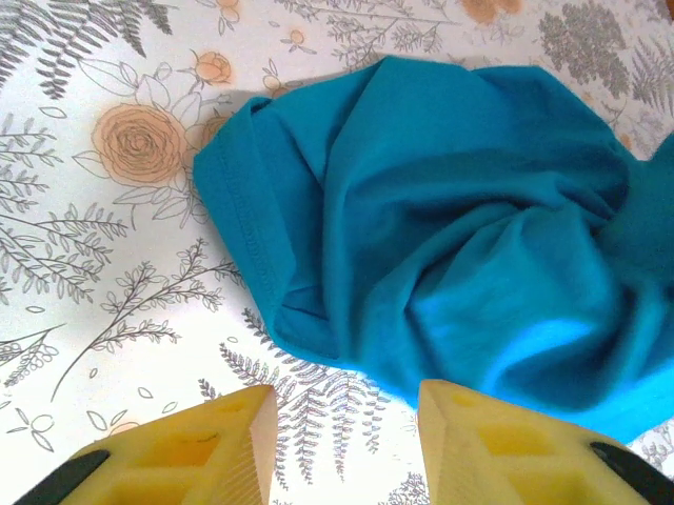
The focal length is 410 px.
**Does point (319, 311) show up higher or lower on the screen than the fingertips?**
Point (319, 311) is higher in the image.

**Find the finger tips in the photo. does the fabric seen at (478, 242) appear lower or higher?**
The fabric seen at (478, 242) is higher in the photo.

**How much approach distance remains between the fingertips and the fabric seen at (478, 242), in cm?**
I'd say 9.6 centimeters.

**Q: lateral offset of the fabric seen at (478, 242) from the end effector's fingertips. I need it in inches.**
2.3 inches right, roughly.

